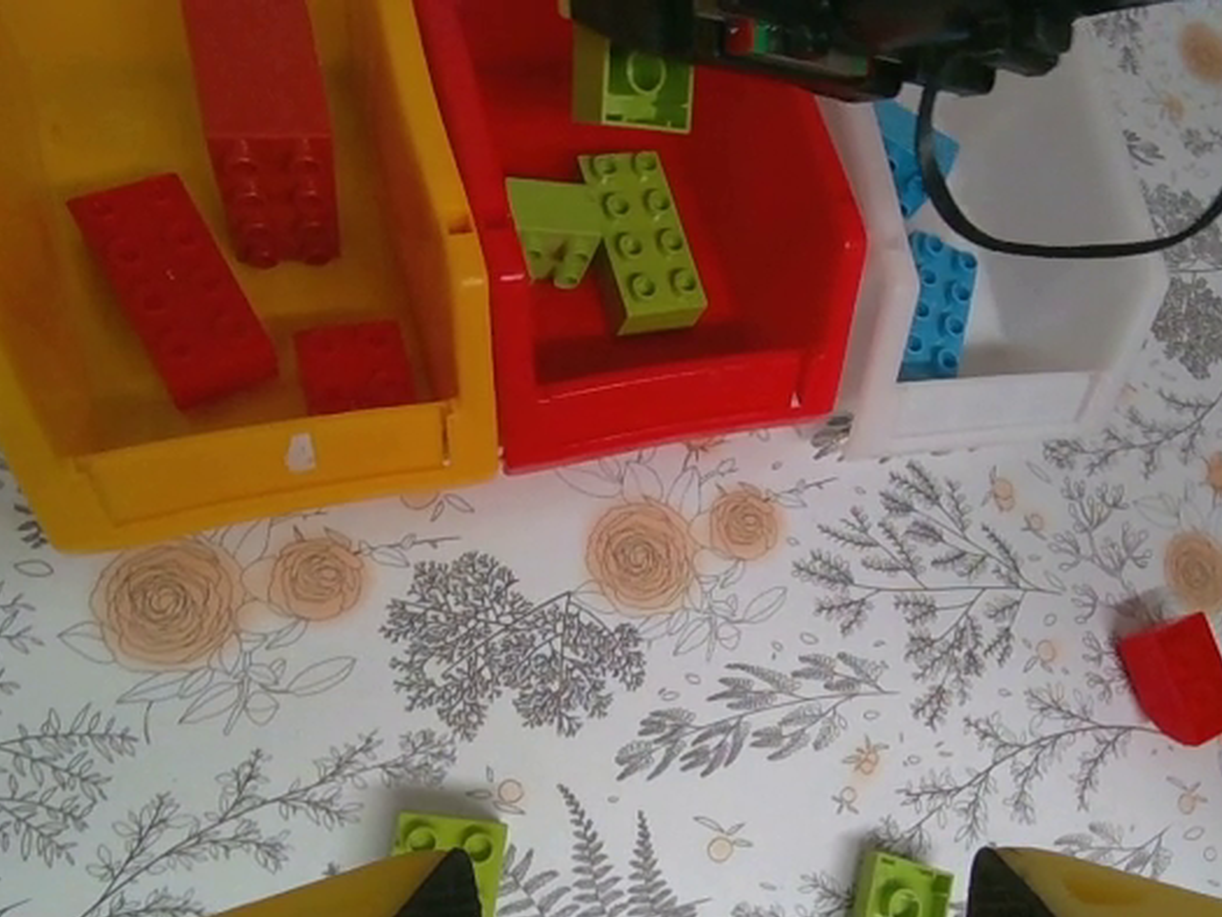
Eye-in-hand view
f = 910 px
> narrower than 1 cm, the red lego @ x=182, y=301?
No.
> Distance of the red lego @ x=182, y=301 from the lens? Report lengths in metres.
About 0.267 m.
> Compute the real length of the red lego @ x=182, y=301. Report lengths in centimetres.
About 6.8 cm, I think.
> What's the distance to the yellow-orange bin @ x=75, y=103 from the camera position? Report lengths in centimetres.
28.7 cm.
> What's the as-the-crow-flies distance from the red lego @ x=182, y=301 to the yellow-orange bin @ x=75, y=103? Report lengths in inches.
Approximately 3.4 in.
